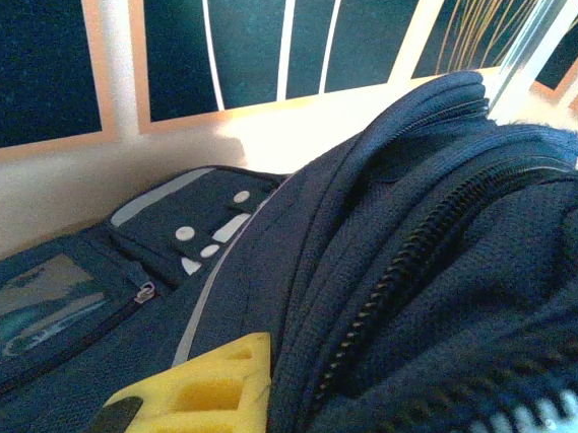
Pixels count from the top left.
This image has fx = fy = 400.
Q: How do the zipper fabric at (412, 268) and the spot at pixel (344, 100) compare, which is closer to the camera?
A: the zipper fabric at (412, 268)
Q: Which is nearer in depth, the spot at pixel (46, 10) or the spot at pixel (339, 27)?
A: the spot at pixel (46, 10)
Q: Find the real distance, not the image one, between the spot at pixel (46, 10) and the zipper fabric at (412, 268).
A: 12.0 in
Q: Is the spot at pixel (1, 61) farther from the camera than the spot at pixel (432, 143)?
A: yes
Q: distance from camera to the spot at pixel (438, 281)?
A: 2.7 in
